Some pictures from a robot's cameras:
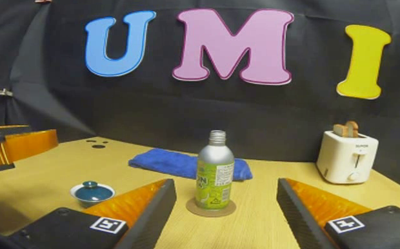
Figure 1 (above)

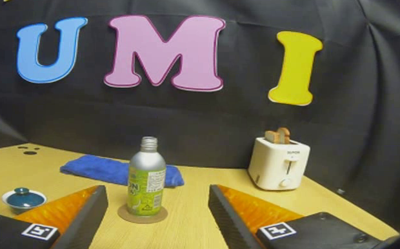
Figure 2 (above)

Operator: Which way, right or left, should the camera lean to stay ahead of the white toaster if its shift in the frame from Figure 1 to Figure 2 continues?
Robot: Left.
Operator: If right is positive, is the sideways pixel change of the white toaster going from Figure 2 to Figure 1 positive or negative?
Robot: Positive.
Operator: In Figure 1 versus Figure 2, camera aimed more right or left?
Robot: Left.
